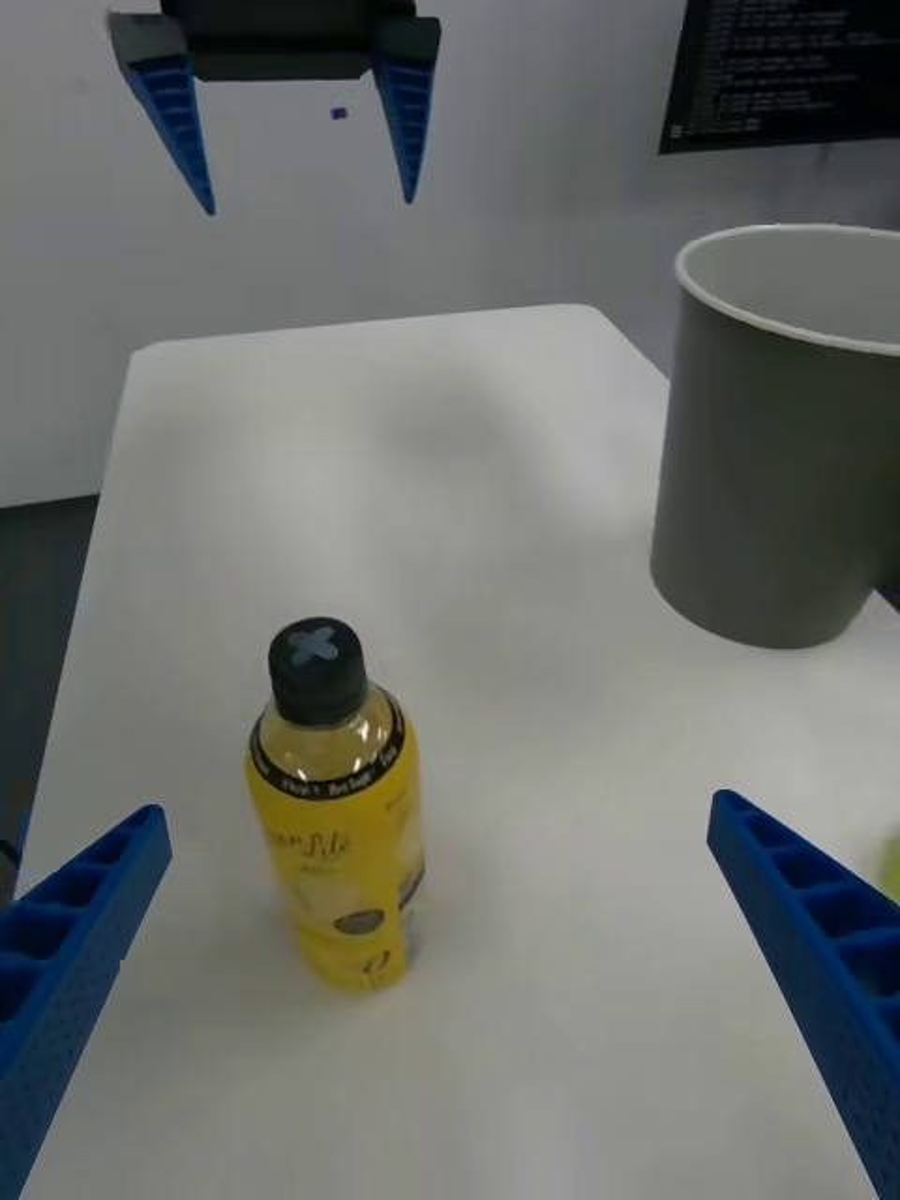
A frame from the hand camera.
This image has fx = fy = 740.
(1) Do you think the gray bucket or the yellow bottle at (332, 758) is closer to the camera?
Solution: The yellow bottle
